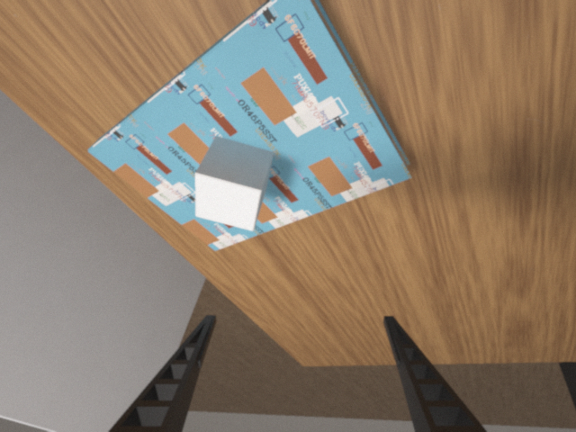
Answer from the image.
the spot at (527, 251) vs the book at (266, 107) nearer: the book at (266, 107)
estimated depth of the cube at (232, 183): 22.2 centimeters
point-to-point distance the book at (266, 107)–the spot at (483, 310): 35.4 centimeters
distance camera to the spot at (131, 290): 74.5 centimeters
